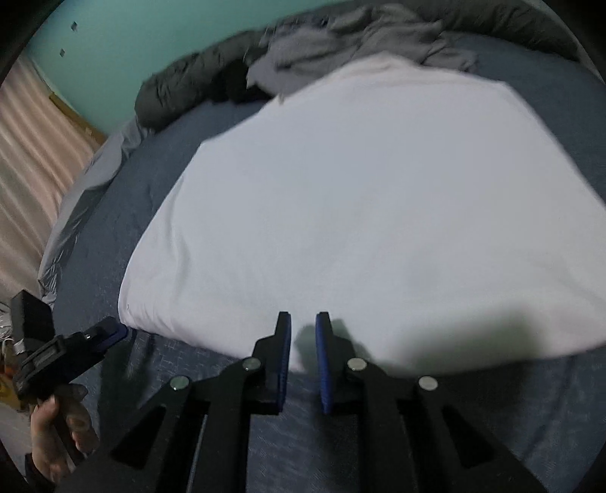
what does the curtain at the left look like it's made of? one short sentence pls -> It looks like it's made of fabric.
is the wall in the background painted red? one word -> No
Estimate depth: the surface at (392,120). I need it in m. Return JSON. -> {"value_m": 0.175}
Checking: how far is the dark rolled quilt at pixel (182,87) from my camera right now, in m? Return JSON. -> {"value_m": 0.572}
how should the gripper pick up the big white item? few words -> Pinch an edge and lift gently.
